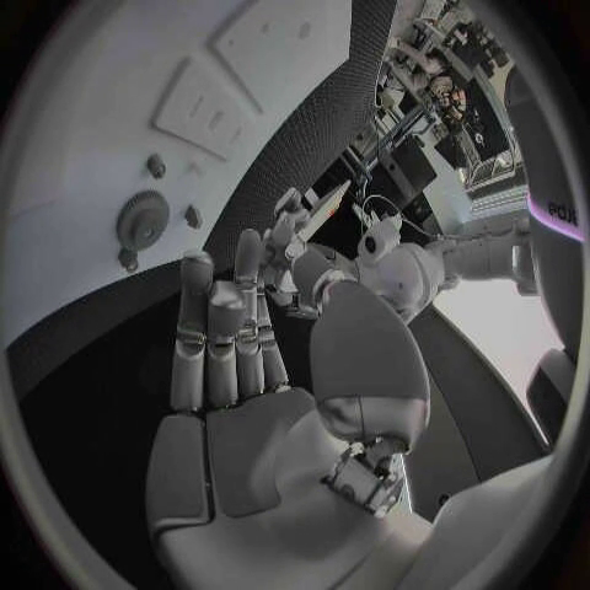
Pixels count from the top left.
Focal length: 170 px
Q: How far into the scene is point column 291, row 128, counting from the camera? Give it in millimeters. Roughly is fine. Say it as you would aloud.
A: two hundred twenty-three millimetres
Q: What is the distance between the camera and point column 330, row 153? Give it in millimeters. Roughly is fine. Say it as you would aloud.
A: four hundred thirty-seven millimetres
Q: Given point column 176, row 169 and point column 214, row 172, return the one closer to the camera.
A: point column 176, row 169
